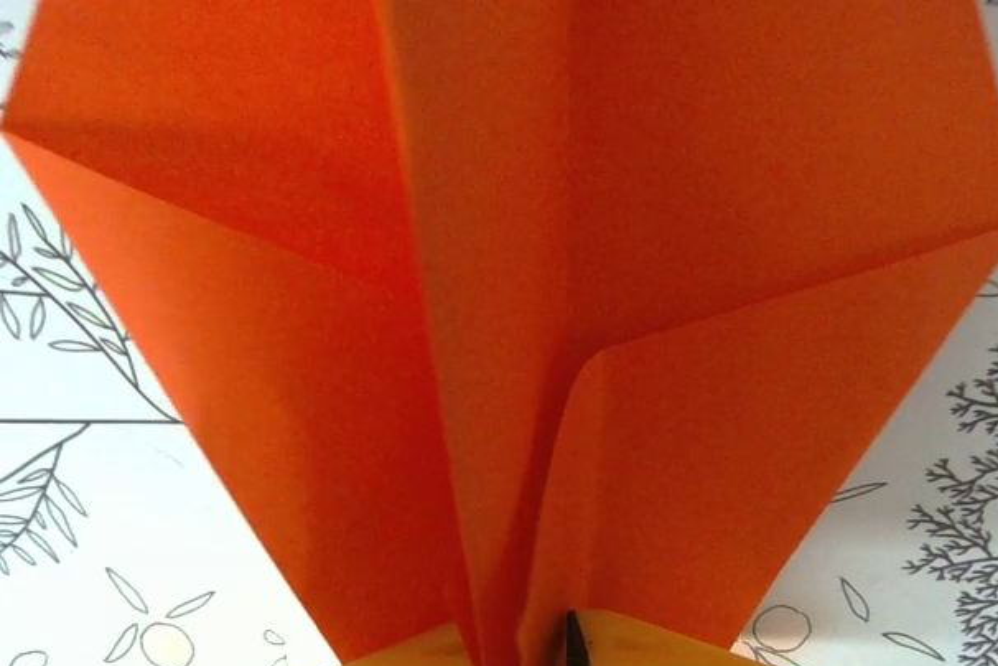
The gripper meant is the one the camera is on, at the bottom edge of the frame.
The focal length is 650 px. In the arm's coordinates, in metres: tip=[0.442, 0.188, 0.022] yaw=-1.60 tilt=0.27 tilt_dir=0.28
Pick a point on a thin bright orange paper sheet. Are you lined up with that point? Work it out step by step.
Thin bright orange paper sheet: pixel (532, 305)
Going straight down, the gripper lands at: (540, 640)
Error right in the image ≈ 0.001 m
Error up in the image ≈ 0.049 m
Image right, in the arm's axes = (cos(yaw), sin(yaw)) = (cos(-1.60), sin(-1.60)) = (-0.029, -1.000)
Image up, in the arm's axes = (-sin(yaw), cos(yaw)) = (1.000, -0.029)
Move = error right × image right + error up × image up = 0.001 × (-0.029, -1.000) + 0.049 × (1.000, -0.029) = (0.049, -0.002) m
Target = tip + move = (0.442, 0.188) + (0.049, -0.002) = (0.491, 0.186) m
Distance to move = √(0.049² + (-0.002)²) = 0.049 m
Lined up (within 0.02 m)? 0.049 ≥ 0.02, so no
